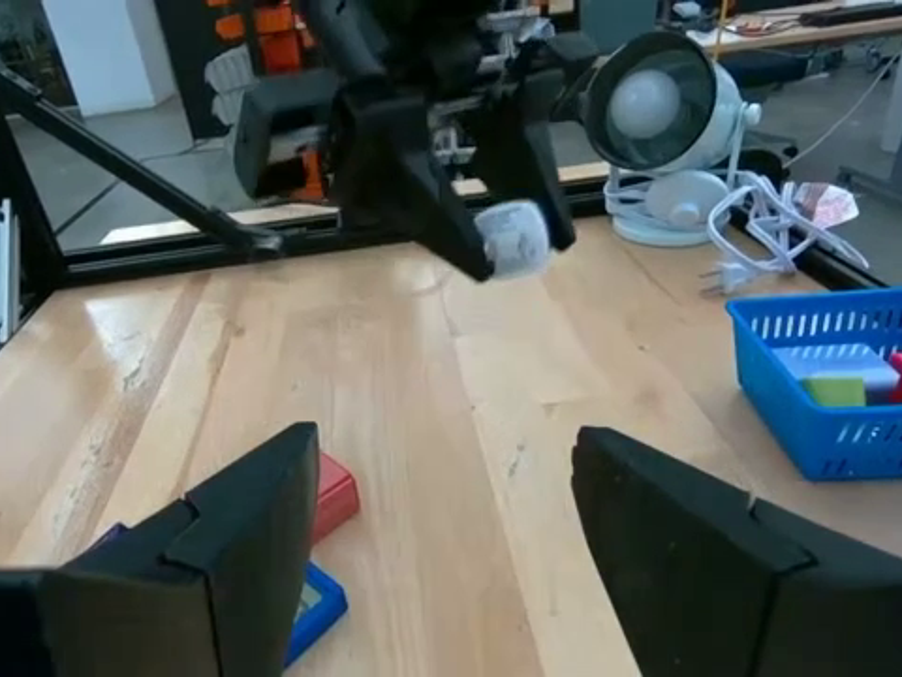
Is the blue bin @ (893,440) beyond where the jaws end up after a 0.3m advance along their pointing direction?
A. No B. Yes

A. No

how far r the fingers from the blue case @ (326,600)
A. 0.208m B. 0.404m

A. 0.208m

Work out how far left or right the blue bin @ (893,440) is from the claw.
A. right by 0.237m B. left by 0.237m

A. right by 0.237m

in my own camera frame should I move up or down so I'm pointing straight at the blue bin @ (893,440)
A. down B. up

A. down

